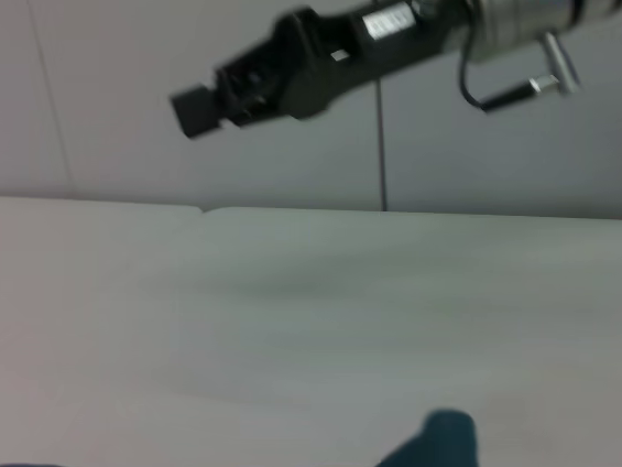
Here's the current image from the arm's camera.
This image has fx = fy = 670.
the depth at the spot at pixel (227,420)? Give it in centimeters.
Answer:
Roughly 37.4 cm from the viewpoint.
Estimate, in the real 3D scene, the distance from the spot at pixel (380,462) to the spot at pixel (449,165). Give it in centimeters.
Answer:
That's roughly 37.2 cm.
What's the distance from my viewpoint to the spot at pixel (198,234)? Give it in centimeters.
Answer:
Approximately 66.2 cm.
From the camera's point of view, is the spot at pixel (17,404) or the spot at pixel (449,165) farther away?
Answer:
The farther one is the spot at pixel (449,165).
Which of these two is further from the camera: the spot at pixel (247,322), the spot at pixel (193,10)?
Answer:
The spot at pixel (193,10).
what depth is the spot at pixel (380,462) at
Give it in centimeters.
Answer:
Looks like 33.0 cm.
